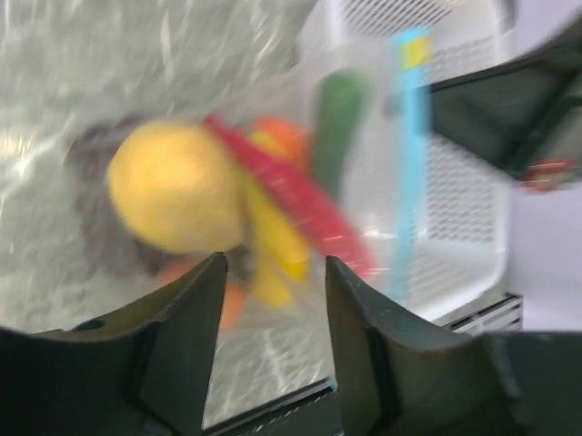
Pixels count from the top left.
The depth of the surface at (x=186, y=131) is 23.2 centimetres.
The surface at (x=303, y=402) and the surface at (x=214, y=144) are 33.3 centimetres apart.
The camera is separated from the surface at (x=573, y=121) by 17.1 centimetres.
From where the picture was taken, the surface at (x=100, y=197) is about 28.9 centimetres away.
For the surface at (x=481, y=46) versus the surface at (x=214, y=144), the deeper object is the surface at (x=481, y=46).
